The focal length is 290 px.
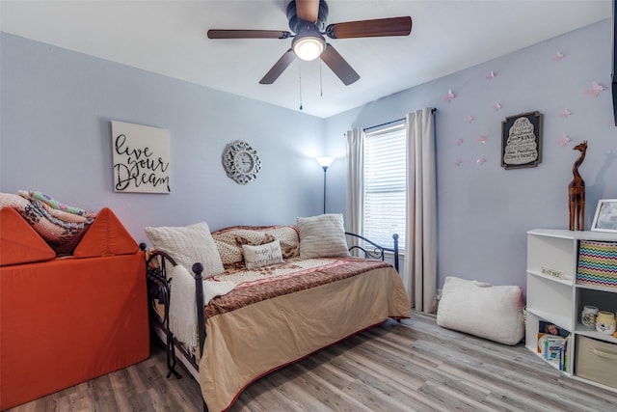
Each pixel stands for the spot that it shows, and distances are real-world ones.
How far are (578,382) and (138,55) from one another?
153 inches

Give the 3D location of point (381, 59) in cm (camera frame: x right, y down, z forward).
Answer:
(62, -126, 245)

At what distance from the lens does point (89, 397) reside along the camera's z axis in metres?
1.70

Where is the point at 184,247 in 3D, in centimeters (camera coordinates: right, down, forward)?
(-95, 32, 219)

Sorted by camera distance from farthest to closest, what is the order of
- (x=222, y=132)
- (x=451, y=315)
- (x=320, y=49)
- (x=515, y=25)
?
1. (x=222, y=132)
2. (x=451, y=315)
3. (x=515, y=25)
4. (x=320, y=49)

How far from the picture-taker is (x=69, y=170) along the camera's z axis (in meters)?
2.23

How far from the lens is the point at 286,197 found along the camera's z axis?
366 centimetres

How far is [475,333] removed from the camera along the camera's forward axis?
2391 mm

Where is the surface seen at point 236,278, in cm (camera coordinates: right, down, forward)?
(-56, 56, 221)

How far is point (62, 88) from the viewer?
2189 millimetres

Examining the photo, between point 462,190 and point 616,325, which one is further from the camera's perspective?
point 462,190

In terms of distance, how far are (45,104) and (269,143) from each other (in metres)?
2.00

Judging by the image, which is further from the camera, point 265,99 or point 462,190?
point 265,99

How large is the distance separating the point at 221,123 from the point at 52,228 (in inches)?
69.4

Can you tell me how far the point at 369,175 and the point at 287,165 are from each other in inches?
41.1

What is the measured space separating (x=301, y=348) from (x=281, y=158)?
228 cm

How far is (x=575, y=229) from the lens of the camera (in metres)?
2.04

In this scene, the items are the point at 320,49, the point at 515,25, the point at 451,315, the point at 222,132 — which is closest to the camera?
the point at 320,49

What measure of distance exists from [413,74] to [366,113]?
2.70 ft

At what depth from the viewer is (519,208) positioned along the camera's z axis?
240 cm

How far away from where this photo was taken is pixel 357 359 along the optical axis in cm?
211

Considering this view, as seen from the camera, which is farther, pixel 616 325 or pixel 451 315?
pixel 451 315

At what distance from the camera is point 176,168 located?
2.75 metres
